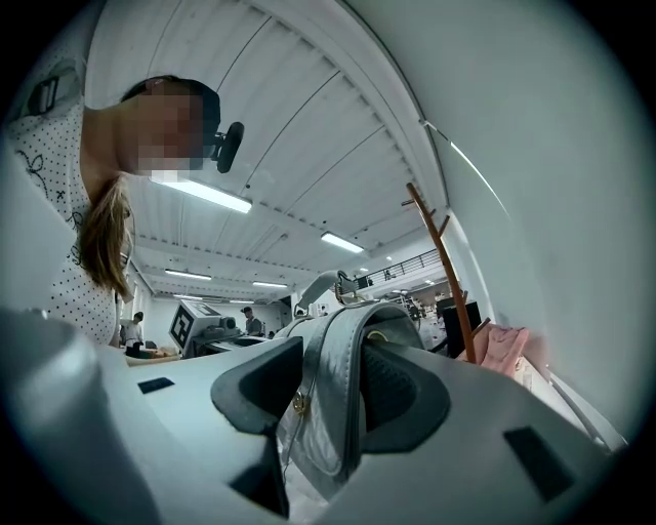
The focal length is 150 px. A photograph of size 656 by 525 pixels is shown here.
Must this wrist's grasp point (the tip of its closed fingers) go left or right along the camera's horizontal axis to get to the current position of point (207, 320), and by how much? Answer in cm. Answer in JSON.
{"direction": "left", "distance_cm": 17.3}

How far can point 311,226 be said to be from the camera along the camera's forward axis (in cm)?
278.6

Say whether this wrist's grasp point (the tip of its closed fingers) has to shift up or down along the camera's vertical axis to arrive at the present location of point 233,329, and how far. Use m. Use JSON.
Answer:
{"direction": "down", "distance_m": 0.065}

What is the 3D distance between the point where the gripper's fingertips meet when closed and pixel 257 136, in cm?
183.4

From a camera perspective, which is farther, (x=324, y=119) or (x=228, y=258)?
(x=228, y=258)

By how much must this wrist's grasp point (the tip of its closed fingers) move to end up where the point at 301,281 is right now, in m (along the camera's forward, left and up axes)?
(5.094, 0.925, -0.667)

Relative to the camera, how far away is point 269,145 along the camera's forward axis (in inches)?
52.27

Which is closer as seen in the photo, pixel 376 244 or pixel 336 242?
pixel 336 242

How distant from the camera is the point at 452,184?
140.0cm

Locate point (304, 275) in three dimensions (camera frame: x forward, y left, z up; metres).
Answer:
(4.862, 0.770, -0.475)

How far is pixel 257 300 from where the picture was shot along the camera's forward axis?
4.895 meters

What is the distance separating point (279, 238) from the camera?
9.719 feet

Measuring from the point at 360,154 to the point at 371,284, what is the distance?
12.356 feet

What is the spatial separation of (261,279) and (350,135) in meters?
4.413

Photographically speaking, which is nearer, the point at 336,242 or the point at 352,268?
the point at 336,242

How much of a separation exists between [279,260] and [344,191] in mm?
2526

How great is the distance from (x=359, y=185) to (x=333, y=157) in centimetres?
59.8

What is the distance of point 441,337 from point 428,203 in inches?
100.72

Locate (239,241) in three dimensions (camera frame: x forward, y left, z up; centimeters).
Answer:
(279.6, 177.1, 37.3)

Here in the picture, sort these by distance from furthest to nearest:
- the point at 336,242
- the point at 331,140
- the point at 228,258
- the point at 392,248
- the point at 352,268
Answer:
the point at 352,268
the point at 392,248
the point at 228,258
the point at 336,242
the point at 331,140

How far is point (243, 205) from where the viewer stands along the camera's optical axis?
5.034ft

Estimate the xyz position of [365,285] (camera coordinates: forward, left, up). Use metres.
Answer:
(4.707, -1.124, -0.784)

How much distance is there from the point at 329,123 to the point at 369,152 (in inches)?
23.47

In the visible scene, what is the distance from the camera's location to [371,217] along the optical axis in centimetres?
284.4

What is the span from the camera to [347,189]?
2.105 m

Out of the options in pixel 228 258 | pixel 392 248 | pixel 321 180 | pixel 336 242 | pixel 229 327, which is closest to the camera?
pixel 229 327

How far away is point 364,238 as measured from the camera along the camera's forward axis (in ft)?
11.543
